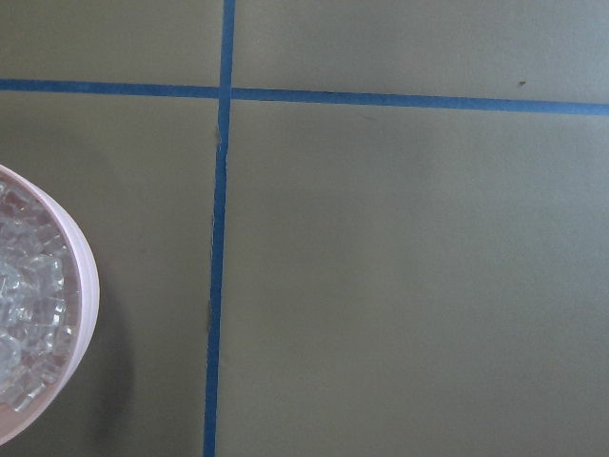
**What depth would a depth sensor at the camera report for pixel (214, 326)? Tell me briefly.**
About 14.8 inches from the camera.

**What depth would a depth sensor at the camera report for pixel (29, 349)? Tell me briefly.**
About 12.5 inches from the camera.

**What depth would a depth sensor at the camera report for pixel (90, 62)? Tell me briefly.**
About 14.9 inches from the camera.

